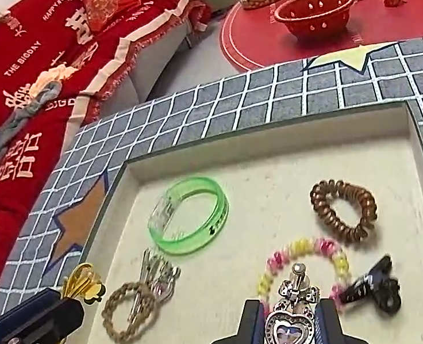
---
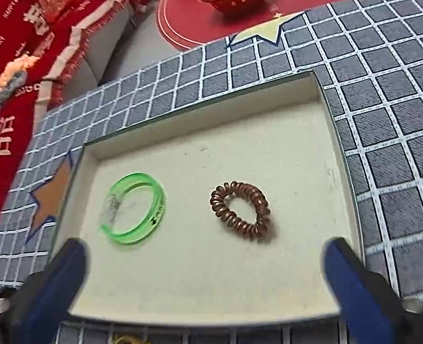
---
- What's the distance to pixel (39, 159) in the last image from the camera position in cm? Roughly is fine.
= 48
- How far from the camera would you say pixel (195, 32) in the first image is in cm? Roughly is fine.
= 227
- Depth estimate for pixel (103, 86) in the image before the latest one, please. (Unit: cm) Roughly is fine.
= 132
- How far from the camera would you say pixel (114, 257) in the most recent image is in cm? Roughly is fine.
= 29
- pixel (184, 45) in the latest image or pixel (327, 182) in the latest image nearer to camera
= pixel (327, 182) in the latest image
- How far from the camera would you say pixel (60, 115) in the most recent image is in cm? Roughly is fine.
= 54
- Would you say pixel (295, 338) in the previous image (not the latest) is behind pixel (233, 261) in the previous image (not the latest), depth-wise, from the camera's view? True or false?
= false
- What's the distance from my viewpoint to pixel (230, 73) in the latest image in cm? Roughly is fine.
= 37
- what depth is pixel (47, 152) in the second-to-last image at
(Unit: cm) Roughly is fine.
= 107
